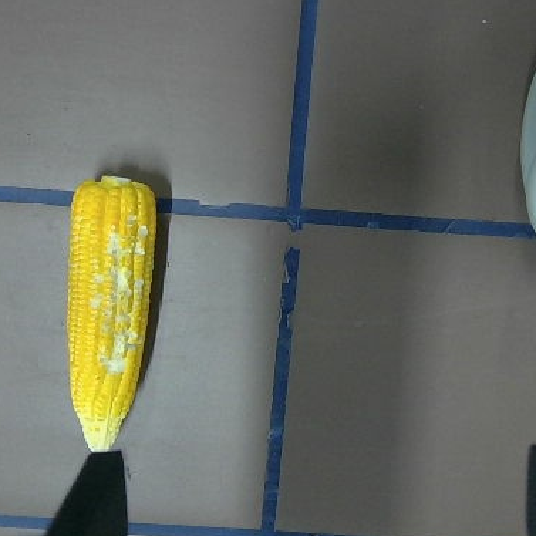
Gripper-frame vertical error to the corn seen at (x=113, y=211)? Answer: Up: 4.1 cm
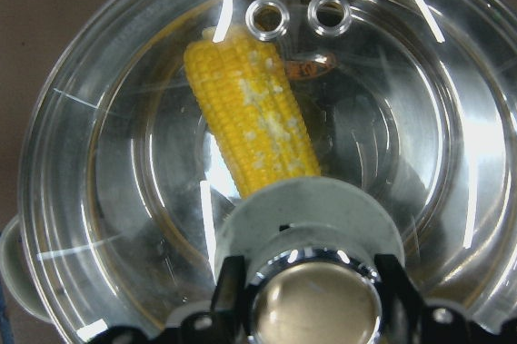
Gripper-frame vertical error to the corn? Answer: Up: 7.3 cm
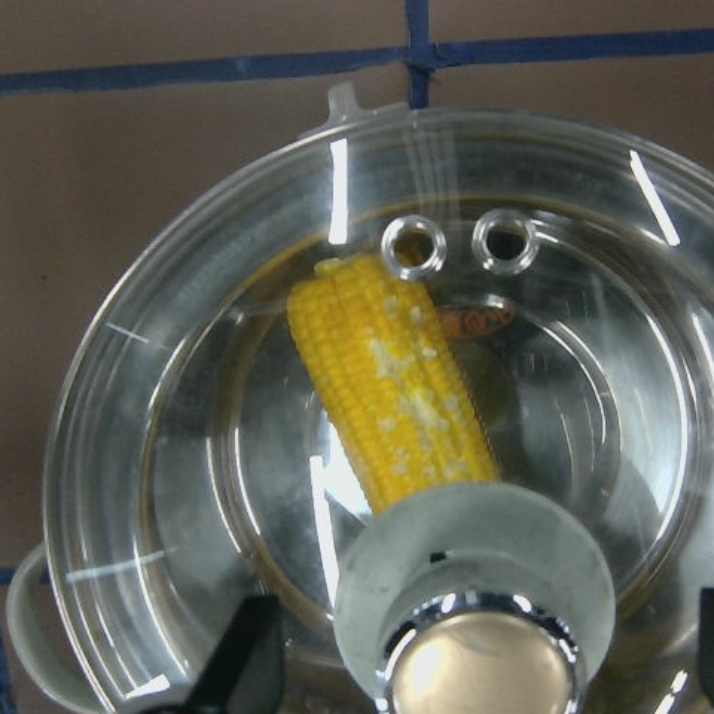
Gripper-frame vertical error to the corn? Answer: Up: 5.4 cm
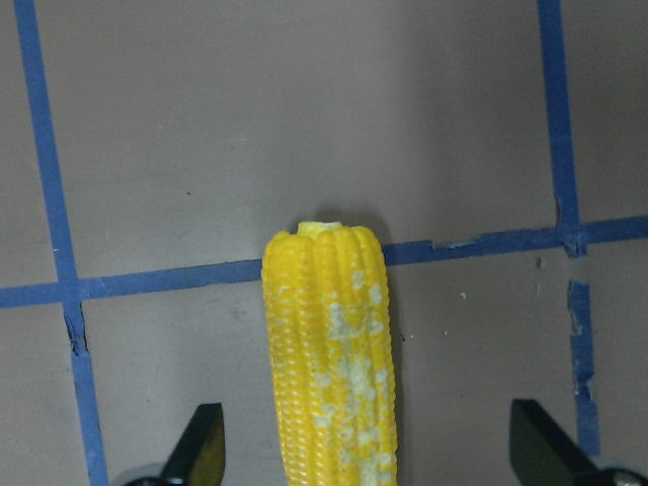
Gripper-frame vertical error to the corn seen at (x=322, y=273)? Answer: Up: 4.4 cm
